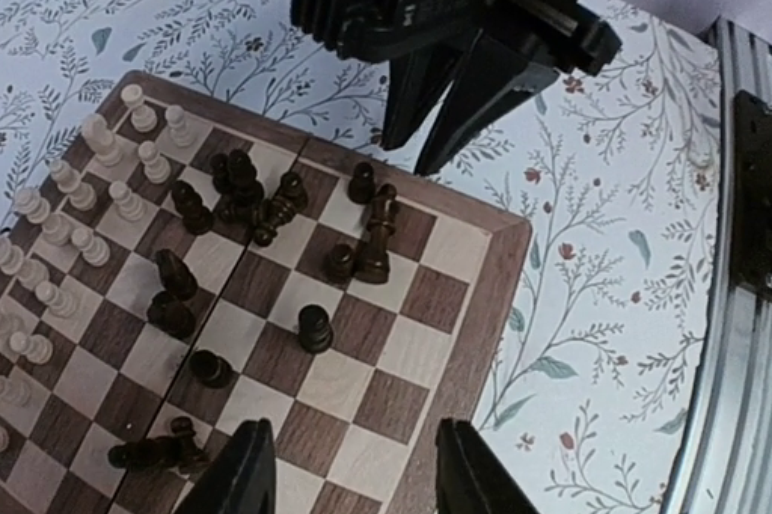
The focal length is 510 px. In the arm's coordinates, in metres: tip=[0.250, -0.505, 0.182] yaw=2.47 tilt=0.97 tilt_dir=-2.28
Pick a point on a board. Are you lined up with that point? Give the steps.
Board: at (353, 412)
Spot straight below the gripper: (338, 449)
Error right in the picture ≈ 0.007 m
Error up in the picture ≈ 0.018 m
Picture right, in the arm's axes = (cos(yaw), sin(yaw)) = (cos(2.47), sin(2.47)) = (-0.783, 0.622)
Picture up, in the arm's axes = (-sin(yaw), cos(yaw)) = (-0.622, -0.783)
Move = error right * picture right + error up * picture up = 0.007 * (-0.783, 0.622) + 0.018 * (-0.622, -0.783) = (-0.017, -0.010) m
Goal = tip + move = (0.250, -0.505) + (-0.017, -0.010) = (0.233, -0.515) m
Length of the move = sqrt((-0.017)^2 + (-0.010)^2) = 0.01972 m
Lined up (within 0.02 m)? 0.01972 < 0.02, so yes
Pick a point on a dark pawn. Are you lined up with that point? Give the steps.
Dark pawn: at (213, 371)
Spot straight below the gripper: (338, 449)
Error right in the picture ≈ -0.060 m
Error up in the picture ≈ 0.034 m
Picture right, in the arm's axes = (cos(yaw), sin(yaw)) = (cos(2.47), sin(2.47)) = (-0.783, 0.622)
Picture up, in the arm's axes = (-sin(yaw), cos(yaw)) = (-0.622, -0.783)
Move = error right * picture right + error up * picture up = -0.060 * (-0.783, 0.622) + 0.034 * (-0.622, -0.783) = (0.026, -0.064) m
Goal = tip + move = (0.250, -0.505) + (0.026, -0.064) = (0.276, -0.569) m
Length of the move = sqrt(0.026^2 + (-0.064)^2) = 0.069 m
Lined up (within 0.02 m)? 0.069 >= 0.02, so no
